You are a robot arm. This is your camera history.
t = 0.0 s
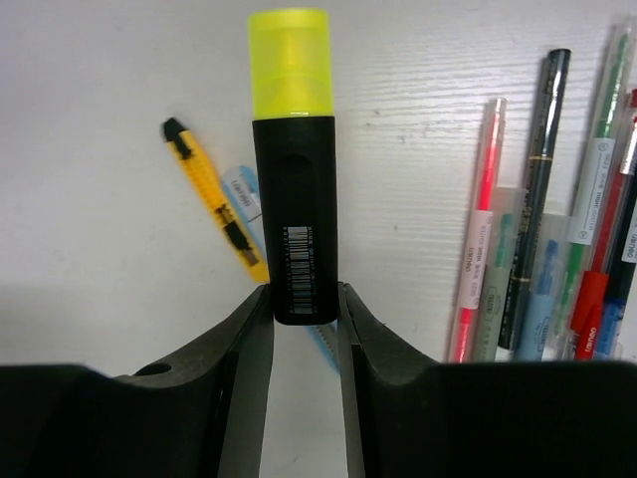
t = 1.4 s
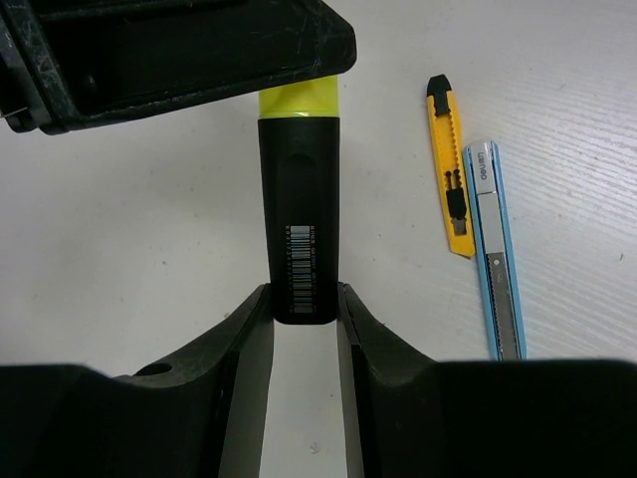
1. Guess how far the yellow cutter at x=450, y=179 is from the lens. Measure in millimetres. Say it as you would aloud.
Two hundred twenty-three millimetres
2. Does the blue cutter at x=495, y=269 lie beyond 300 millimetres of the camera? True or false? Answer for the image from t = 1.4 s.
False
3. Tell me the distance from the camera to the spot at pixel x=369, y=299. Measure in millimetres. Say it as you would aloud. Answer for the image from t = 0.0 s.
Two hundred nine millimetres
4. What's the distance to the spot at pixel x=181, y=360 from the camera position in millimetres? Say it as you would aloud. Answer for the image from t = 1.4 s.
Seventy-nine millimetres
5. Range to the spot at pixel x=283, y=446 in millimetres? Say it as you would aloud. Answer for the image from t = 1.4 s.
Two hundred sixty-nine millimetres
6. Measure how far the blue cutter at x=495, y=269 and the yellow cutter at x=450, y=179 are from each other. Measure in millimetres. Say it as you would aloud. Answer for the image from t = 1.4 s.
Fifty-five millimetres
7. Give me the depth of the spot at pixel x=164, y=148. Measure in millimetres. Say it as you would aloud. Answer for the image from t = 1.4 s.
Three hundred nine millimetres
